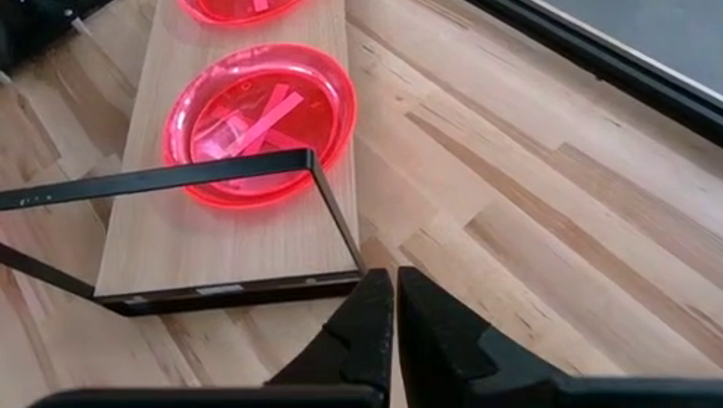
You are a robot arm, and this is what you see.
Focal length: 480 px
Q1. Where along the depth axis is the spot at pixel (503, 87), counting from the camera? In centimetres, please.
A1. About 42.6 centimetres.

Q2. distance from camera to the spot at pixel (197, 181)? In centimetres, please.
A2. That's 20.6 centimetres.

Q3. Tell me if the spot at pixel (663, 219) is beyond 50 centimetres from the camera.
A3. No

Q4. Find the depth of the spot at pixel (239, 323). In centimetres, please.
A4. Depth: 36.2 centimetres.

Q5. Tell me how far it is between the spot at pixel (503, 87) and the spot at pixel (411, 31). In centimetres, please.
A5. Roughly 11.4 centimetres.

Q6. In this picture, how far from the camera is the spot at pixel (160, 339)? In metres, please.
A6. Maybe 0.366 metres.

